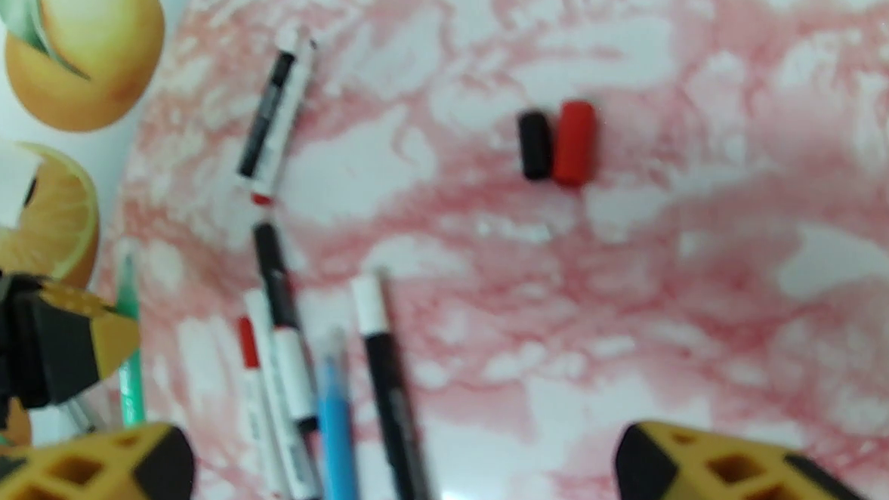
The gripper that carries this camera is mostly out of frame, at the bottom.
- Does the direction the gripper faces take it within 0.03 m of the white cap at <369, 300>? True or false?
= false
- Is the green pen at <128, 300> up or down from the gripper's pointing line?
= down
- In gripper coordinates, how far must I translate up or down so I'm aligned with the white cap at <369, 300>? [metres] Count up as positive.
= -0.072
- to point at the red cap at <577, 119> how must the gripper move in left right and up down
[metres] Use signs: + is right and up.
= (0.074, 0.026)
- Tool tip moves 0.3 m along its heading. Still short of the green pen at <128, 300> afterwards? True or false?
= false
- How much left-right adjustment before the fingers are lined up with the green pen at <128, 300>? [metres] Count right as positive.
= -0.159
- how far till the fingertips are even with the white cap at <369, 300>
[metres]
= 0.153
